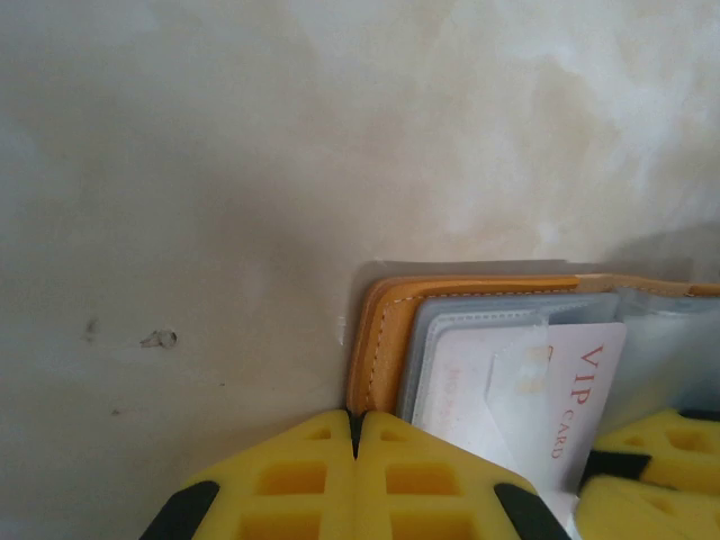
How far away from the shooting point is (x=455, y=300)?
8.7cm

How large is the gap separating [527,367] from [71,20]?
0.318 feet

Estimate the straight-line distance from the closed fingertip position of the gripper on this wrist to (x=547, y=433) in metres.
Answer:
0.047

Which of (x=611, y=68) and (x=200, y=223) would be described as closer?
(x=200, y=223)

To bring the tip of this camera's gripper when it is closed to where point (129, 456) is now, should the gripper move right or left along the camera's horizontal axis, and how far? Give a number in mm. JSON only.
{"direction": "left", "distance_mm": 39}

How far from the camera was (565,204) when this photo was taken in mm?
103

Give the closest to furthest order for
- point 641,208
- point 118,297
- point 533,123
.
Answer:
point 118,297
point 533,123
point 641,208

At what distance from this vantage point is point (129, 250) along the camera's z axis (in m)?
0.064

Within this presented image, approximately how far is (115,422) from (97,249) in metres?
0.029

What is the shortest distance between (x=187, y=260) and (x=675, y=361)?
127 mm

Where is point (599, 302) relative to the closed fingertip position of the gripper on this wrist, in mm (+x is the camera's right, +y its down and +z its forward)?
(56, -28, 8)

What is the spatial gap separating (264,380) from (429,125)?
0.055 meters

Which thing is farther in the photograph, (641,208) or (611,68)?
(641,208)

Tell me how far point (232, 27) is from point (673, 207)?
0.411 ft

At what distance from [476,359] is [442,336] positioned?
0.010 m

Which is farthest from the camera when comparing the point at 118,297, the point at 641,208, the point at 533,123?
the point at 641,208

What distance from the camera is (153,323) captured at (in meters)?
0.069

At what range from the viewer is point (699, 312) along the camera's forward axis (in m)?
0.115

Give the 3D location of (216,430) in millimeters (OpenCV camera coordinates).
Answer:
(-25, 29, 81)

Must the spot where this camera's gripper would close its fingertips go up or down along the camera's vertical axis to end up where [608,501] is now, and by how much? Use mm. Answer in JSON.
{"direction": "down", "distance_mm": 20}

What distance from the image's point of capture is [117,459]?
0.074m

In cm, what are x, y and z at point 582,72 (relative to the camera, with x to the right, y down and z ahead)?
(4.8, -4.2, 9.2)

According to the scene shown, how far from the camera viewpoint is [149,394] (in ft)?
0.238

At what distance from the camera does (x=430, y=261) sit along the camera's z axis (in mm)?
90

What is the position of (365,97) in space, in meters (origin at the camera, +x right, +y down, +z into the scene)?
(0.002, -0.029, 0.073)

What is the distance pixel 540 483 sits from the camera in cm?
11.0

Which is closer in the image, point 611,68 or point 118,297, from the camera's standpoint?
point 118,297
